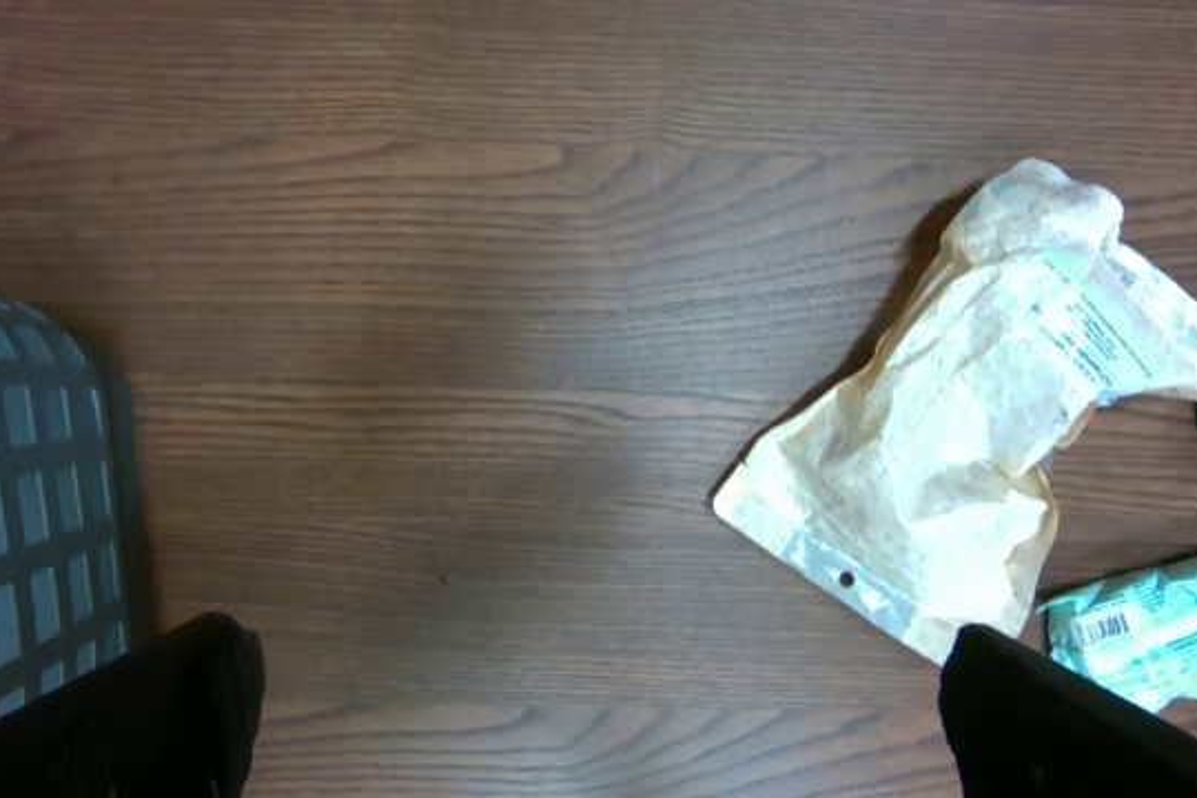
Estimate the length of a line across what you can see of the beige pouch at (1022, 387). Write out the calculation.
Real size ≈ 20.9 cm
Opposite edges: (824, 586), (1149, 261)
Apparent size = √((1149 - 824)² + (586 - 261)²) = 460 px
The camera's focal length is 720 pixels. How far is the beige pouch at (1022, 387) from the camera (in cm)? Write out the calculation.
Depth = focal length · real size / apparent size = 720 · 20.9 / 460 = 32.7 cm
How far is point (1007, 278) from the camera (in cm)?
31.1
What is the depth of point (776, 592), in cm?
36.8
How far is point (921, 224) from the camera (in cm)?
36.5
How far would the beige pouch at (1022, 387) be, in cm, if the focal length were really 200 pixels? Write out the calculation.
Depth = focal length · real size / apparent size = 200 · 20.9 / 460 = 9.1 cm
